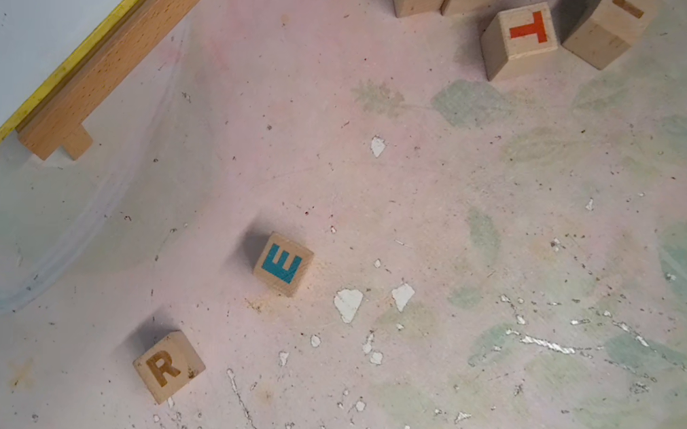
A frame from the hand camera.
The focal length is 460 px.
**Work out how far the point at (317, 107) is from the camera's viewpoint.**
roughly 32 centimeters

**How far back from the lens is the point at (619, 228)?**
roughly 32 centimeters

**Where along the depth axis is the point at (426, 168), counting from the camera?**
roughly 32 centimeters

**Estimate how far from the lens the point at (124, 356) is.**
roughly 28 centimeters

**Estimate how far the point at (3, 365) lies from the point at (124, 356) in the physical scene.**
roughly 9 centimeters

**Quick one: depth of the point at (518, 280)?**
roughly 31 centimeters

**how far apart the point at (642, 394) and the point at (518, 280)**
roughly 10 centimeters

